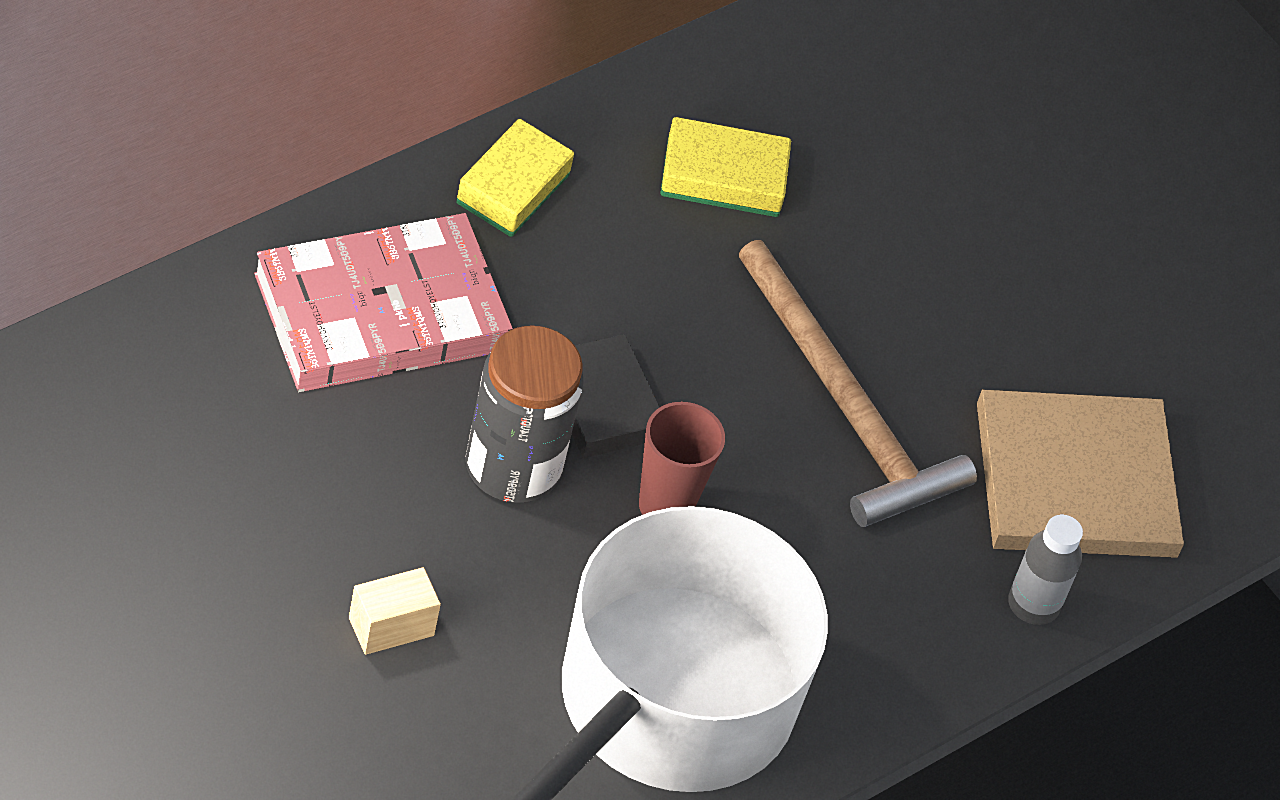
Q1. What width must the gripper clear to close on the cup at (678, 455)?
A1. 0.2 feet

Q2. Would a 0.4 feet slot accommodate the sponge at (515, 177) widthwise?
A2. Yes

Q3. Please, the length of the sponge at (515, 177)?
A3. 0.3 feet

